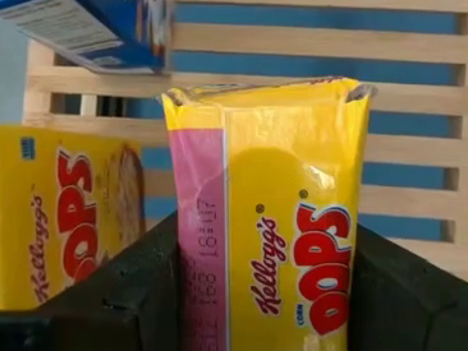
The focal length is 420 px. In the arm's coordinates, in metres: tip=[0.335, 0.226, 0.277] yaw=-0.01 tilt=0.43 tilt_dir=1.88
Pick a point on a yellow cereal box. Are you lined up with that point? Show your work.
Yellow cereal box: at (267, 142)
Spot straight below the gripper: (256, 227)
Offset right in the picture ≈ 0.004 m
Offset up in the picture ≈ 0.020 m
Picture right, in the arm's axes = (cos(yaw), sin(yaw)) = (cos(-0.01), sin(-0.01)) = (1.000, -0.010)
Picture up, in the arm's axes = (-sin(yaw), cos(yaw)) = (0.010, 1.000)
Move = offset right × picture right + offset up × picture up = 0.004 × (1.000, -0.010) + 0.020 × (0.010, 1.000) = (0.004, 0.020) m
Target = tip + move = (0.335, 0.226) + (0.004, 0.020) = (0.339, 0.246) m
Distance to move = √(0.004² + 0.020²) = 0.02040 m
Lined up (within 0.02 m)? 0.02040 ≥ 0.02, so no
